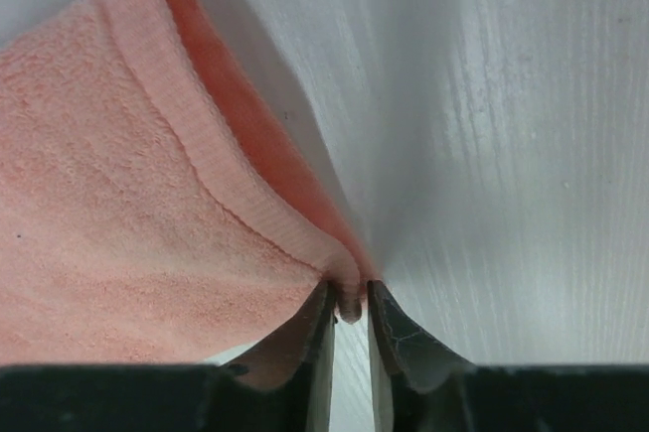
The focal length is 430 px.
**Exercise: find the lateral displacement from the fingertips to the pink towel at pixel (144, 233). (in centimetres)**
6.3 to the left

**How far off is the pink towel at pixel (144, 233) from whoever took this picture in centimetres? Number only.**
13.2

